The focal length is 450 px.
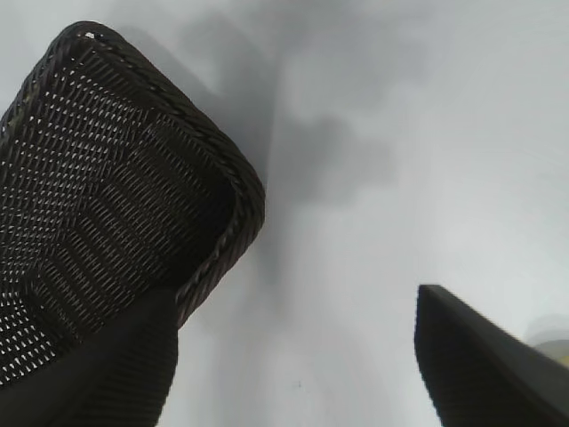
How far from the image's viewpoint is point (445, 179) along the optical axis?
30.5 centimetres

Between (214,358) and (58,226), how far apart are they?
0.558 feet

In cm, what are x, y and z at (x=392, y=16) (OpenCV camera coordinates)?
(7.5, -13.3, 32.7)

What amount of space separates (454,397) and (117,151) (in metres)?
0.345

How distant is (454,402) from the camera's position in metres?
0.099

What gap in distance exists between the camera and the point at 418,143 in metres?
0.313

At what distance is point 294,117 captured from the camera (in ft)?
1.129

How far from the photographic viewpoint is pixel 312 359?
322mm

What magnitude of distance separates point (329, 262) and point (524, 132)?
152 millimetres

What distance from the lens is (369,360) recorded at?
1.016 ft

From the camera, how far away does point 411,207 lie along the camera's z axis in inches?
12.21

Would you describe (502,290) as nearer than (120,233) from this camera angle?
Yes

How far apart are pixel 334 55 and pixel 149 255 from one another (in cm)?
21.3

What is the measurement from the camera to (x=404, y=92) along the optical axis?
31.9cm

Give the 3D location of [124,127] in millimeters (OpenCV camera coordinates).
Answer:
(-133, -62, 374)

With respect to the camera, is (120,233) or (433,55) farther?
(120,233)

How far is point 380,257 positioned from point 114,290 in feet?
0.718

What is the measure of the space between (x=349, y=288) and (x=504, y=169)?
0.419ft

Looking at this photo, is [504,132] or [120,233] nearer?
[504,132]

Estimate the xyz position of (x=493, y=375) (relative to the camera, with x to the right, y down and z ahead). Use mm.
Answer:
(37, 31, 83)

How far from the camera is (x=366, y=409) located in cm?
30.8
